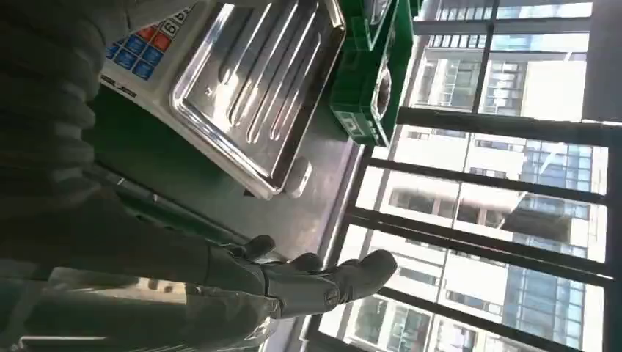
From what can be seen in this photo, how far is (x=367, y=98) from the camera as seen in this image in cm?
72.4

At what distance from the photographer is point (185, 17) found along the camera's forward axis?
1.031 feet
